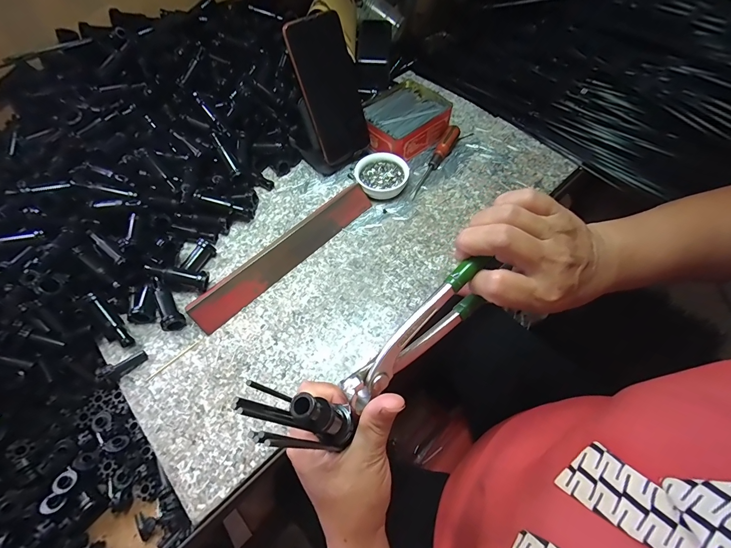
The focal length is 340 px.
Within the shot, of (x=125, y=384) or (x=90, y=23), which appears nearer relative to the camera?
(x=125, y=384)

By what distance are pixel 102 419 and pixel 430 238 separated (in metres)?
0.41

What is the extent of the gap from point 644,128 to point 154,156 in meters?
0.67

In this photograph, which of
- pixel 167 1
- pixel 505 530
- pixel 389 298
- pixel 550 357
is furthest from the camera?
pixel 167 1

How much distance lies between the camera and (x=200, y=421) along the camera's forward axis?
1.093ft

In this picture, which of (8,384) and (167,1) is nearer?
(8,384)

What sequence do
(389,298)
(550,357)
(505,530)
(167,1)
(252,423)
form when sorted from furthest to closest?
(167,1) → (550,357) → (389,298) → (252,423) → (505,530)

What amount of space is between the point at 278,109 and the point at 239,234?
0.726 feet

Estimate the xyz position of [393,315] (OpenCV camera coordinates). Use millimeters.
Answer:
(32, 46, 384)

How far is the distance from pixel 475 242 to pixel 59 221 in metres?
0.46

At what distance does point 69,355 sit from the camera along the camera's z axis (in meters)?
0.36

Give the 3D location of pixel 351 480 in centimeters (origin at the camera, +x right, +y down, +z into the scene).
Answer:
(-0.9, 13.1, 21.5)

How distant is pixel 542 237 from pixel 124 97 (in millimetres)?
540

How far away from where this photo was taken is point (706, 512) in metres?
0.17

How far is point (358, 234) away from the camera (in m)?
0.45

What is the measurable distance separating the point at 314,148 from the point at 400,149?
12.3cm

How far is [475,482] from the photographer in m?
0.33

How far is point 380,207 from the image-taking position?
18.48 inches

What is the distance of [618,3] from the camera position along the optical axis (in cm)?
50.1

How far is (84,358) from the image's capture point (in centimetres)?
36.8

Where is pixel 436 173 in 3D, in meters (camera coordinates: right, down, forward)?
(0.104, -0.149, 0.503)

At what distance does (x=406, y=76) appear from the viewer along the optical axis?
2.125 ft

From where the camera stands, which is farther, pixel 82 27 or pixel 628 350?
pixel 82 27
